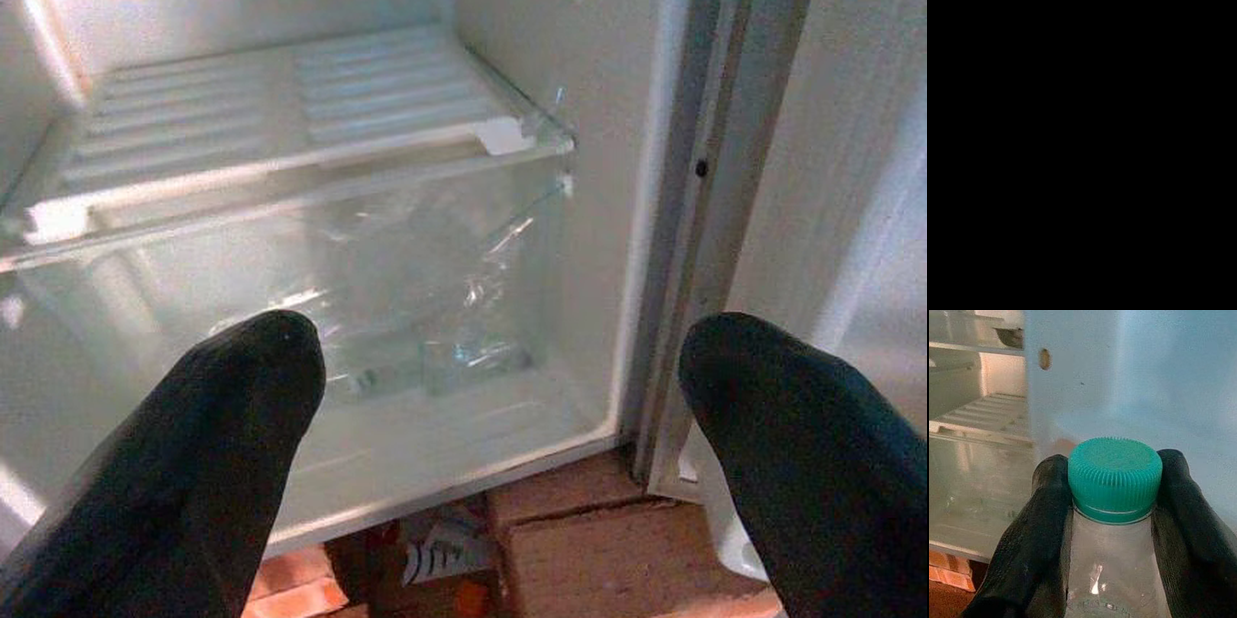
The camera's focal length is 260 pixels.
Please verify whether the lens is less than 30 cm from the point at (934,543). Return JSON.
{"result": false}
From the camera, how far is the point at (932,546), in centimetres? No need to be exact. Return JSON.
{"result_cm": 57}
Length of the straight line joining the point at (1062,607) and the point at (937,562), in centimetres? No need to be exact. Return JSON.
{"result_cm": 70}
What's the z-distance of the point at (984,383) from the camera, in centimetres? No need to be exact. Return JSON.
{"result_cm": 71}
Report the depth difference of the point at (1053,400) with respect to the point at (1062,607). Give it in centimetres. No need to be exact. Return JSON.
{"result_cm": 13}
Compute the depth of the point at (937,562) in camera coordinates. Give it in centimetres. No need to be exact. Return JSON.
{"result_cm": 64}
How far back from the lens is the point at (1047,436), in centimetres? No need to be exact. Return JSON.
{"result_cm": 21}
